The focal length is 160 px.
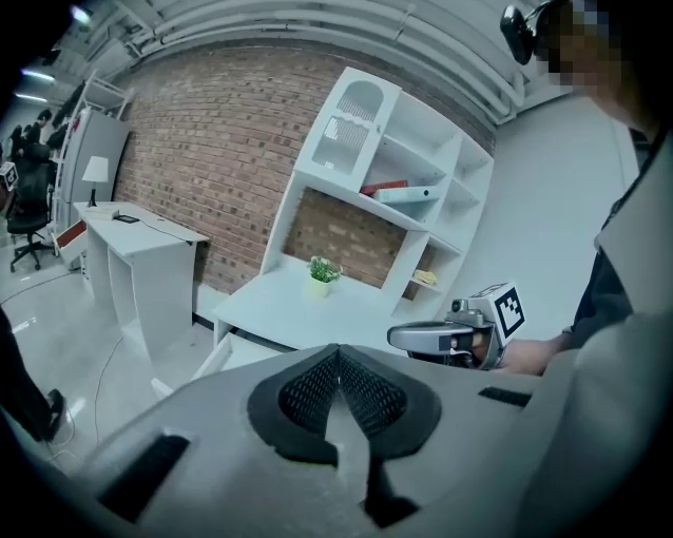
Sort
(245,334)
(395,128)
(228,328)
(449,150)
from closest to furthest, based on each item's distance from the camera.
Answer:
(228,328) < (245,334) < (449,150) < (395,128)

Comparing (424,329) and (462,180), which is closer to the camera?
(424,329)

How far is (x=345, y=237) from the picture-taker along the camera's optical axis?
100.9cm

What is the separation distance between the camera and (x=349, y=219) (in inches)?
38.58

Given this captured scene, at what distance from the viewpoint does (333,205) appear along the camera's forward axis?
0.948 m

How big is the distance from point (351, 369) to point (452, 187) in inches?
41.27

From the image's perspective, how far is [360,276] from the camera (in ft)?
3.561

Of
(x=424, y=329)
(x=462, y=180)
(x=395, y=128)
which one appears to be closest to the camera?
(x=424, y=329)

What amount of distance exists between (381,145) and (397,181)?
8.37 inches

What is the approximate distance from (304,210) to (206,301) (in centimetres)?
103.1

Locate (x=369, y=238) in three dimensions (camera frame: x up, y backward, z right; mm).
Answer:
(197, -1021, 217)

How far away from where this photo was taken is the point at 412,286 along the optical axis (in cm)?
109.1

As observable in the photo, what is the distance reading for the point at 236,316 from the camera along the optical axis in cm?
41.1

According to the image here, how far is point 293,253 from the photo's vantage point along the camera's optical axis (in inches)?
39.93

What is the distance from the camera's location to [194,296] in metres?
1.014

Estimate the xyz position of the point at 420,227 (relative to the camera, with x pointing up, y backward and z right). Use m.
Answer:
(0.206, -0.722, 0.414)

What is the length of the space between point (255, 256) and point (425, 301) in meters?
1.163

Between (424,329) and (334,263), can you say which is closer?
(424,329)

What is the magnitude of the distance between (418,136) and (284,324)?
127.3 cm

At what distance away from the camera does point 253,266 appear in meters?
1.025

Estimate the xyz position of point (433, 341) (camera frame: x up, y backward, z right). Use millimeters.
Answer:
(-86, -164, 114)

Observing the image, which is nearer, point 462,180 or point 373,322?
point 373,322

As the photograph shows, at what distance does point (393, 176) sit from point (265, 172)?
0.800m
